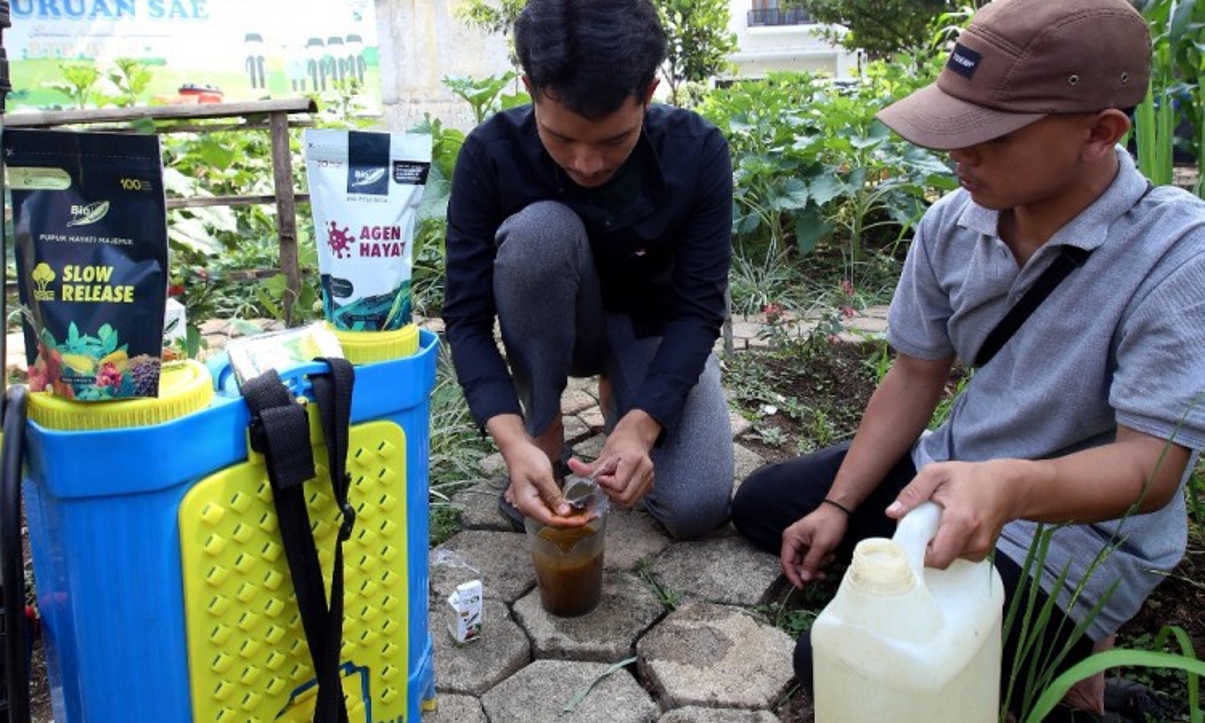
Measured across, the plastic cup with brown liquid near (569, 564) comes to 0.10 meters.
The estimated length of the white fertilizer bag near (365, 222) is 0.24 meters.
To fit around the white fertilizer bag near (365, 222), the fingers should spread 0.12 meters.
